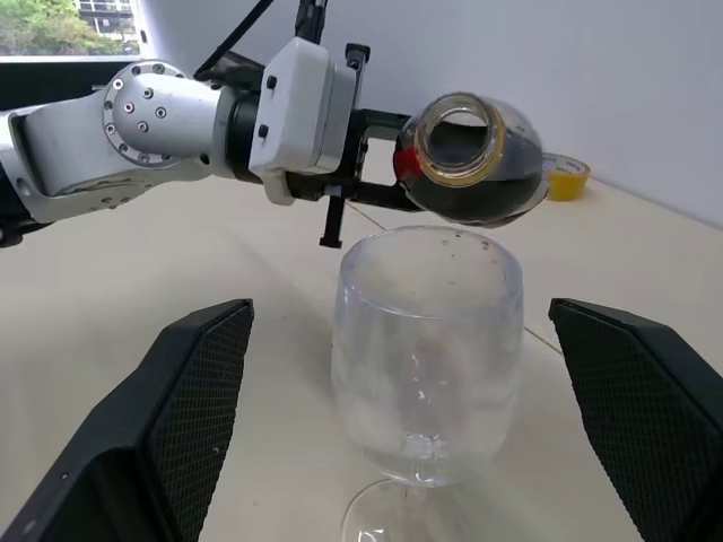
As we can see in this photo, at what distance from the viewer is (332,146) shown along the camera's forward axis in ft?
0.609

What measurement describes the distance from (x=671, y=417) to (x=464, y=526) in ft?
0.698

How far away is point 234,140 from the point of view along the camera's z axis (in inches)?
9.15

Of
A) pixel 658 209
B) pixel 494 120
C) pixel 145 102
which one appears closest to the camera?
pixel 494 120

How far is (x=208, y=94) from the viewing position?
231mm

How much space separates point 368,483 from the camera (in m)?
0.260

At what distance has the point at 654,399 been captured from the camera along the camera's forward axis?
0.068m

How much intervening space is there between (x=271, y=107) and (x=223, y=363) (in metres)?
0.130

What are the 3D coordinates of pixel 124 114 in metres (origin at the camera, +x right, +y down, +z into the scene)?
(-0.120, -0.082, 0.229)

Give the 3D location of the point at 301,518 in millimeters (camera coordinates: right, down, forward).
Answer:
(-30, 134, 242)

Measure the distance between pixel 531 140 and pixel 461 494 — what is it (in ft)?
0.647

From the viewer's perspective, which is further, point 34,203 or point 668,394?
point 34,203

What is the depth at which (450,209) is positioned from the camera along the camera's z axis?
180 millimetres

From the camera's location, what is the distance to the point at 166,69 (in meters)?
0.236

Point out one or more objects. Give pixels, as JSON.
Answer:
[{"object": "drink", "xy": [475, 192]}]

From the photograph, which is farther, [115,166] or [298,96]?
[115,166]

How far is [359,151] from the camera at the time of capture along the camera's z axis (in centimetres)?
22.6

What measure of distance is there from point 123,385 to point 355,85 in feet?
0.524
